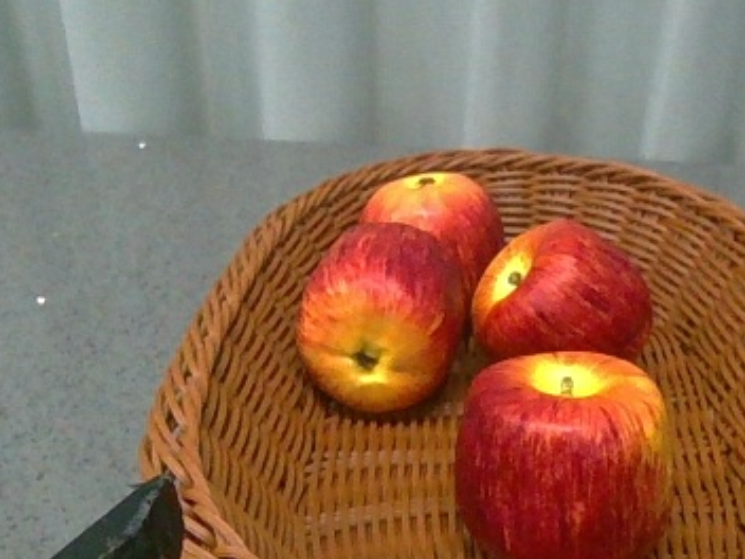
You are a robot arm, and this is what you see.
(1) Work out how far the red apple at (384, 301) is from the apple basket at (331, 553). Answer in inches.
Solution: 3.6
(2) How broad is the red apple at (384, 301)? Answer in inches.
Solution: 2.4
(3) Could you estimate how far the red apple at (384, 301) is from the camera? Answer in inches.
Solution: 12.1
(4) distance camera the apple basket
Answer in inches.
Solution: 10.7
